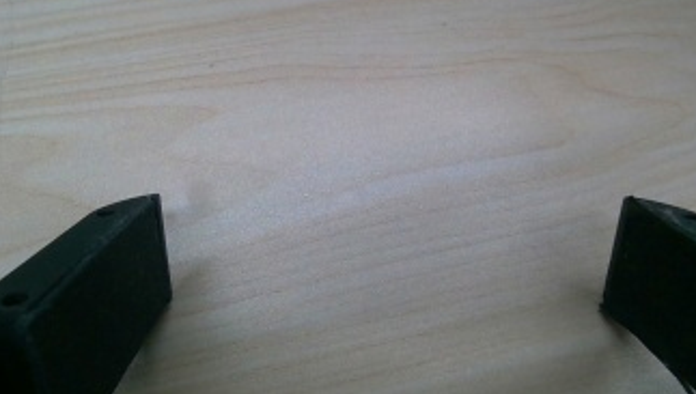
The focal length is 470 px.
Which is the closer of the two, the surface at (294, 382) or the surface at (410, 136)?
The surface at (294, 382)

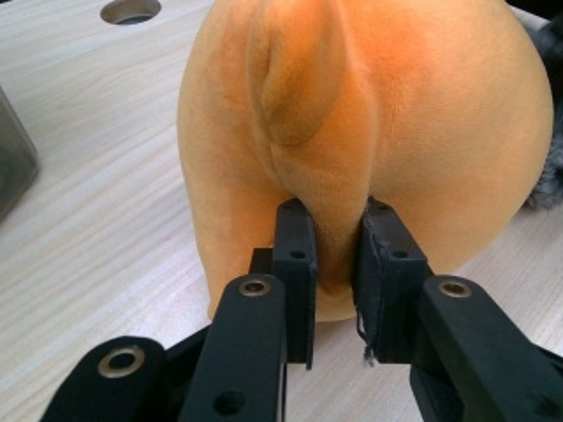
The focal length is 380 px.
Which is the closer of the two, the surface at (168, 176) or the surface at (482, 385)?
The surface at (482, 385)

